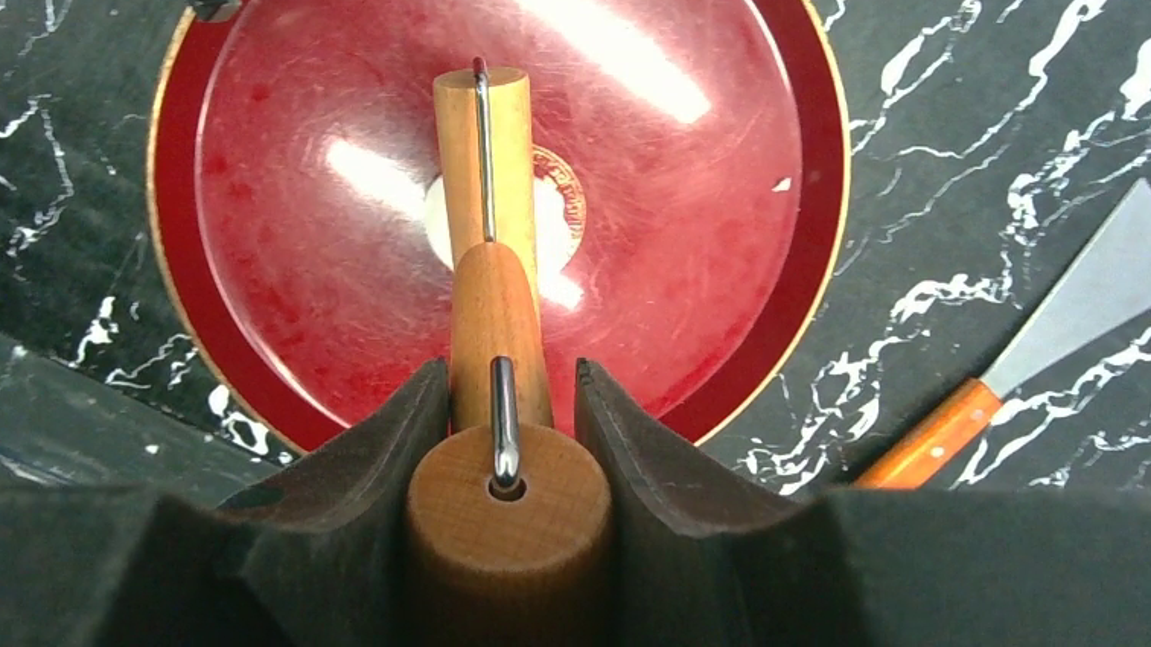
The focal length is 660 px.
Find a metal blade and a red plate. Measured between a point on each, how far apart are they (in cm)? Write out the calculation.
Metal blade: pixel (1109, 288), depth ≈ 35.9 cm
Red plate: pixel (650, 19), depth ≈ 28.2 cm
Gap in the image plane ≈ 29.2 cm
Depth gap = 35.9 − 28.2 = 7.7 cm
Straight-line distance = √(gap in the image plane² + depth gap²) = √(29.2² + 7.7²) = 30.2 cm
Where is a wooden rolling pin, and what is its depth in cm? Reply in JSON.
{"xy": [507, 490], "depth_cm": 8.5}
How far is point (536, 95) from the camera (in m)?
0.29
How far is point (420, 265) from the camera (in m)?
0.32
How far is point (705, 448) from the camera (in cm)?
37.6
